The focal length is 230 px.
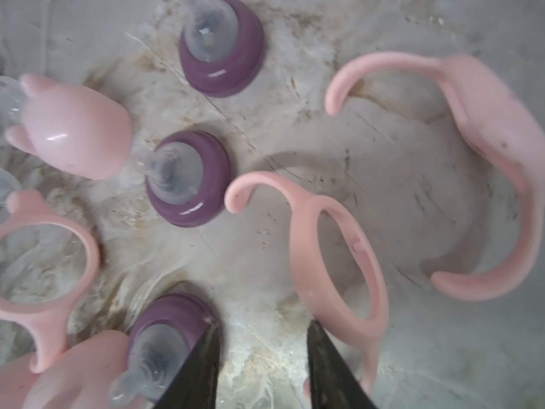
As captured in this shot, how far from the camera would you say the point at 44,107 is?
0.15 metres

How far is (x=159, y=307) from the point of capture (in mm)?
153

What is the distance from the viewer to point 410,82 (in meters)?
0.15

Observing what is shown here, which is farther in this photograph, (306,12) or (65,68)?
(65,68)

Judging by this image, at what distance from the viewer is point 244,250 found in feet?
0.54

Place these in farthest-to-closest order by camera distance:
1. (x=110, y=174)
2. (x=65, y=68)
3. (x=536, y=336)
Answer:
(x=65, y=68)
(x=110, y=174)
(x=536, y=336)

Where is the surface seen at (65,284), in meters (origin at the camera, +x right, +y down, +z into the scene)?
(-0.181, 0.065, 0.193)

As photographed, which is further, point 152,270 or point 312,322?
point 152,270

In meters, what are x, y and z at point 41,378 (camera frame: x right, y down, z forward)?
(-0.145, 0.102, 0.139)

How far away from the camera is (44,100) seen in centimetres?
15.3

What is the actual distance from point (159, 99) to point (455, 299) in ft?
0.81

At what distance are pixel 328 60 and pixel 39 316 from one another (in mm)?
256

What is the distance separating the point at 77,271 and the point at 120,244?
0.161 feet

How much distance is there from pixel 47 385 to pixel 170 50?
237 mm

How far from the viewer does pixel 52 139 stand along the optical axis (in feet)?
0.51

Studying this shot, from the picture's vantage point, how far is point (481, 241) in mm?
136

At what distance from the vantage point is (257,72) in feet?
0.56

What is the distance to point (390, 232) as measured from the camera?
0.479ft

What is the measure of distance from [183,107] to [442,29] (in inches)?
7.41

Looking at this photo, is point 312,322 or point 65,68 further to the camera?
point 65,68

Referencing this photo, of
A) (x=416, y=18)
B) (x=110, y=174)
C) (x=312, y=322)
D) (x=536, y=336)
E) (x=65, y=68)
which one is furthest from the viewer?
(x=65, y=68)

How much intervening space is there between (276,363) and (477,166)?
0.551 ft

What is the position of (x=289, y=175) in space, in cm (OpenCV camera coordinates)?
(1.2, -1.9, 16.2)
